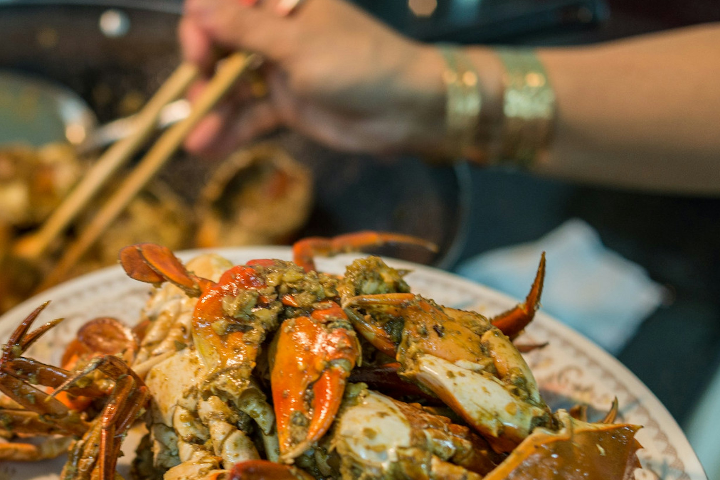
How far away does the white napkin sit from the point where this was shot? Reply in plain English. The photo places the white napkin at a depth of 559 mm.
